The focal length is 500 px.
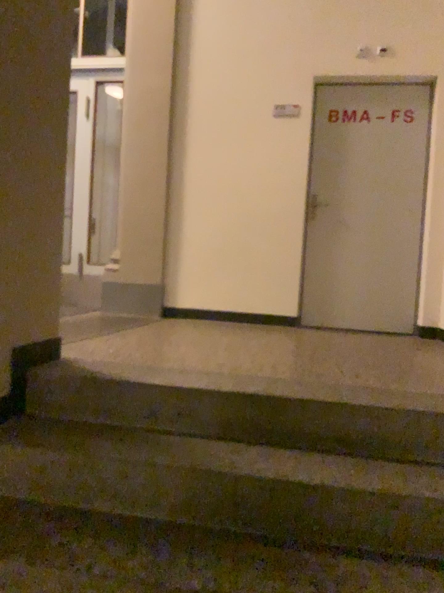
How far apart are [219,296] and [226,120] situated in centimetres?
146

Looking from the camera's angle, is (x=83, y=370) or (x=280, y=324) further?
(x=280, y=324)

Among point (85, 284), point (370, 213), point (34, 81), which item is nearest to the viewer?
point (34, 81)

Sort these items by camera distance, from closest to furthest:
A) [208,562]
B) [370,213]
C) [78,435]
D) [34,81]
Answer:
1. [208,562]
2. [78,435]
3. [34,81]
4. [370,213]

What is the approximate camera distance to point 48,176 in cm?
189

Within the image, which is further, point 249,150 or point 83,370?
point 249,150

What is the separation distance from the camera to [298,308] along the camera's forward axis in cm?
412

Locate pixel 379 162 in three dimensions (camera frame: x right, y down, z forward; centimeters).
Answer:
(128, -103, 403)

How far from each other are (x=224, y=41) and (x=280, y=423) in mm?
3513

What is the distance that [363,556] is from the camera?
1288mm

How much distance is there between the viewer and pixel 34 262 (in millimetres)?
1849

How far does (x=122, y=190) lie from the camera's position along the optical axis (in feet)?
13.8

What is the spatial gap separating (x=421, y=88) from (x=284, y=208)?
1417 mm

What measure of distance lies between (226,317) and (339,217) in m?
1.25

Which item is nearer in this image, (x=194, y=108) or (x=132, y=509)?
(x=132, y=509)

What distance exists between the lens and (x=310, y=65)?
4.00m

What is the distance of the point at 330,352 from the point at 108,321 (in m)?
1.69

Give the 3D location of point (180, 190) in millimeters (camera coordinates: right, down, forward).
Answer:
(-344, -844, 4207)

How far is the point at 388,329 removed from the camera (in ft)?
13.2

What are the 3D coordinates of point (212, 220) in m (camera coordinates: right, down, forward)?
(-0.07, -0.58, 4.17)

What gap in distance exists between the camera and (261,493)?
1403 mm

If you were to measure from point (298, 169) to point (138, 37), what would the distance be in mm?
1713

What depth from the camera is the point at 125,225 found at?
4.20 meters
